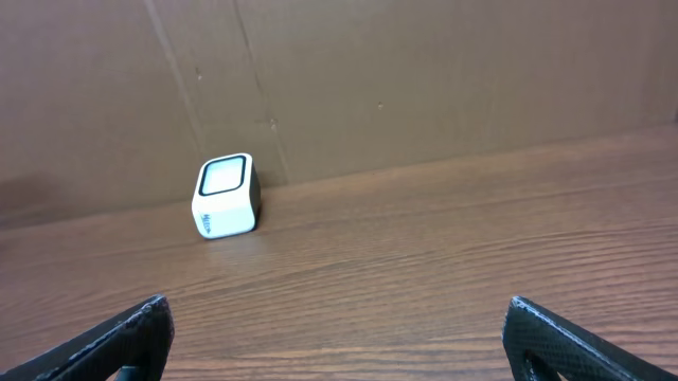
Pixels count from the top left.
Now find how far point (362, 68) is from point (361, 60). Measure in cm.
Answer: 1.2 centimetres.
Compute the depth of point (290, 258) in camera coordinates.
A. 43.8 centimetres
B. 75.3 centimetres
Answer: A
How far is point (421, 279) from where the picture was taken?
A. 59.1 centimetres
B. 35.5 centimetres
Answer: B
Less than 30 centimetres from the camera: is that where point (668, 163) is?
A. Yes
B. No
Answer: B
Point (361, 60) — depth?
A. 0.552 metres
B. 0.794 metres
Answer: A
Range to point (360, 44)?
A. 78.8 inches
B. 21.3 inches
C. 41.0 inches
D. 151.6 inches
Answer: B
